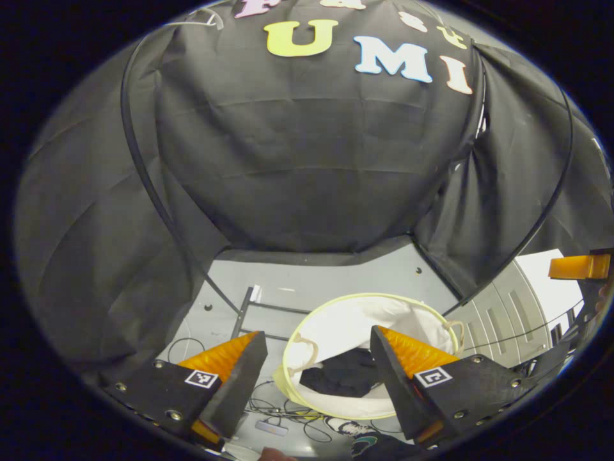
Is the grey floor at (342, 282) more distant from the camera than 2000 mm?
No.
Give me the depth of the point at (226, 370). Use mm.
Close to 95 mm.
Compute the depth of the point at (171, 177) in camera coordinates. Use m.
Depth: 0.744 m.
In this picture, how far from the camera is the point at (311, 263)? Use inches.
Roughly 43.4 in from the viewpoint.
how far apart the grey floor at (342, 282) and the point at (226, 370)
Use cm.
Straight line: 93.4 cm.
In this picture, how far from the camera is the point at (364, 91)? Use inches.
The camera is 23.6 in from the point at (364, 91).
